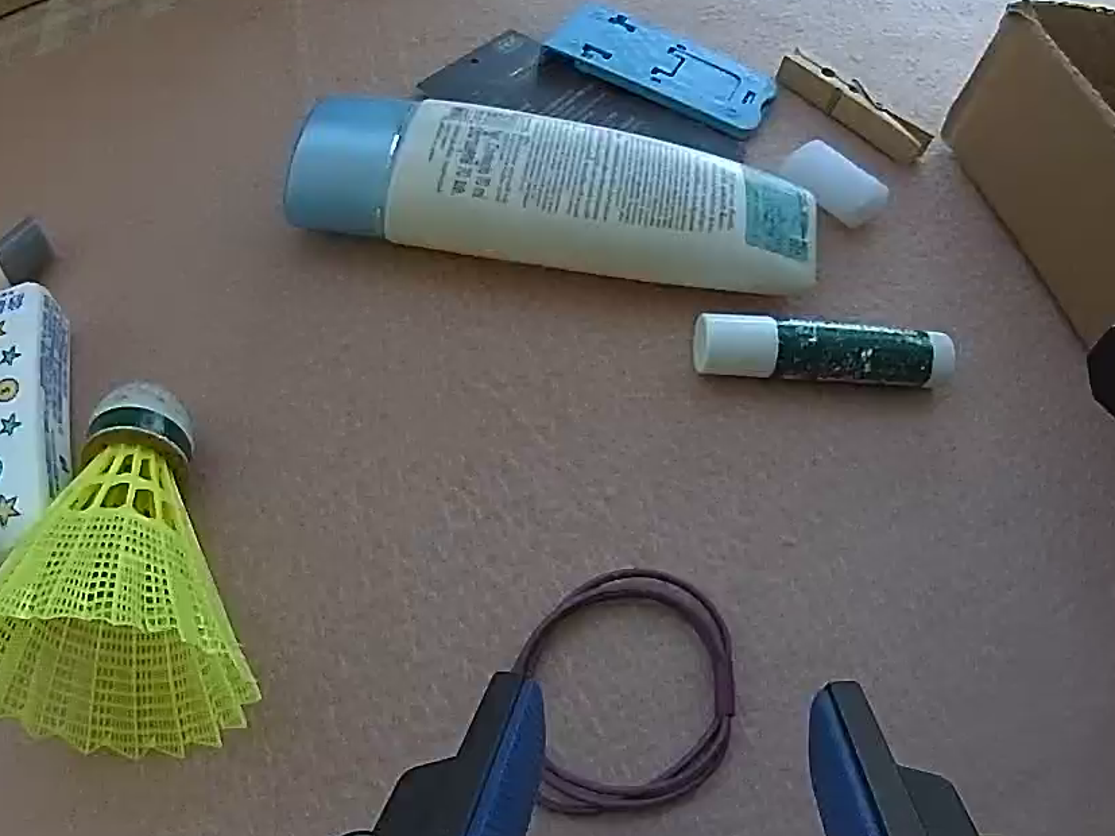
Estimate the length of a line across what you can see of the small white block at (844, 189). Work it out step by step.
True span ≈ 3.3 cm
Endpoints: (793, 149), (876, 215)
Span in the image = √((876 − 793)² + (215 − 149)²) = 106 px
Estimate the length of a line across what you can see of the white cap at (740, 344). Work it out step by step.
True span ≈ 2.1 cm
Endpoints: (693, 342), (777, 347)
Span in the image = √((777 − 693)² + (347 − 342)²) = 84 px
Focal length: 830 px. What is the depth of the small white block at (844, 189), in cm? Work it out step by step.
Distance from the camera = focal length × true span ÷ span in the image = 830 × 3.3 ÷ 106 = 25.8 cm
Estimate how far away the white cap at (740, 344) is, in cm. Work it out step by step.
Distance from the camera = focal length × true span ÷ span in the image = 830 × 2.1 ÷ 84 = 20.8 cm
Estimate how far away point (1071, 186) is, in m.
0.226
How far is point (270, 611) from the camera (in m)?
0.165
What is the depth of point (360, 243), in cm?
20.9
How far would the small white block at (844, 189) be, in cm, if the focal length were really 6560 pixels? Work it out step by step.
Distance from the camera = focal length × true span ÷ span in the image = 6560 × 3.3 ÷ 106 = 204.2 cm
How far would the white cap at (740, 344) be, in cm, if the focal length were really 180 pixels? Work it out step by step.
Distance from the camera = focal length × true span ÷ span in the image = 180 × 2.1 ÷ 84 = 4.5 cm
